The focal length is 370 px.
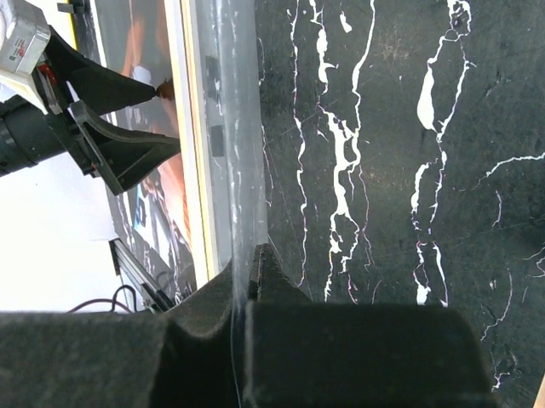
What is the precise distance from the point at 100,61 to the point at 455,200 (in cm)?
60.2

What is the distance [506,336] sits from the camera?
16.4cm

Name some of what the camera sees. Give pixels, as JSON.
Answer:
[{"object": "clear sheet", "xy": [239, 127]}]

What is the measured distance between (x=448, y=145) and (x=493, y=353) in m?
0.100

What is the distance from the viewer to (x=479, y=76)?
0.147 meters

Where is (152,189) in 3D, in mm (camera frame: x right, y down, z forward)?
(-171, -21, 523)

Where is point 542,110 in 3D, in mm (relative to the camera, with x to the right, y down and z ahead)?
(98, -34, 133)

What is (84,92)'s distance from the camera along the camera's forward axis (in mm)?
375

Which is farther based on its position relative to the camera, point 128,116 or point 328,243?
point 128,116

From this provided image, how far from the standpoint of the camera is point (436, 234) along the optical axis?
0.181m

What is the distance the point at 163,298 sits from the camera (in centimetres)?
62.8

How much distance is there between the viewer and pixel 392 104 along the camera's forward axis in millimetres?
184

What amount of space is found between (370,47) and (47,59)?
0.278 meters

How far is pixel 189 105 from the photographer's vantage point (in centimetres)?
34.3

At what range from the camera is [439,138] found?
6.60 inches

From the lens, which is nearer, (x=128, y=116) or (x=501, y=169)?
(x=501, y=169)

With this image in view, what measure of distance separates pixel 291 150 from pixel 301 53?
6.3 cm

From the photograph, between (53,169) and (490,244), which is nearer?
(490,244)
